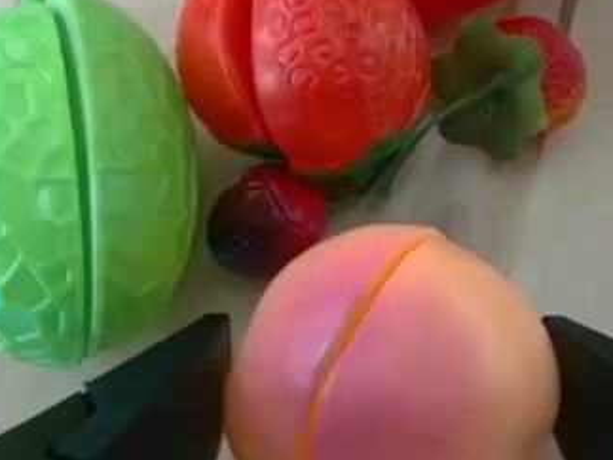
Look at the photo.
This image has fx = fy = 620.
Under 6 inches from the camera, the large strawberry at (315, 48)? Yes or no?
yes
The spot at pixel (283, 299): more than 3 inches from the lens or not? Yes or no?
yes
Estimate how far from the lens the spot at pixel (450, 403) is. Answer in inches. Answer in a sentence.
The depth is 3.3 inches.
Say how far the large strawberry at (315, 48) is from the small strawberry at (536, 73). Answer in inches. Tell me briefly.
Just about 1.8 inches.
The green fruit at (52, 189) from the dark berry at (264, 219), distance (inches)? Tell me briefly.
Around 1.4 inches, point to point.
